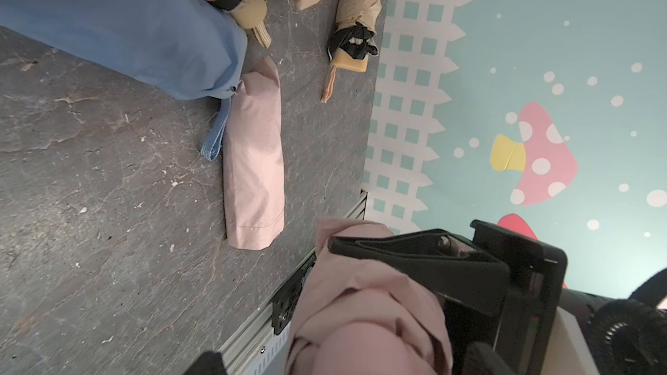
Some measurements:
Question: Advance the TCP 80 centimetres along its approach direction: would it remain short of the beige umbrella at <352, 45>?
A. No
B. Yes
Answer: A

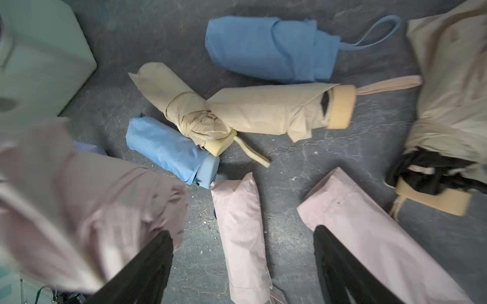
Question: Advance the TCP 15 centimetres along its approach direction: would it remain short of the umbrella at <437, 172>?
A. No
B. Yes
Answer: A

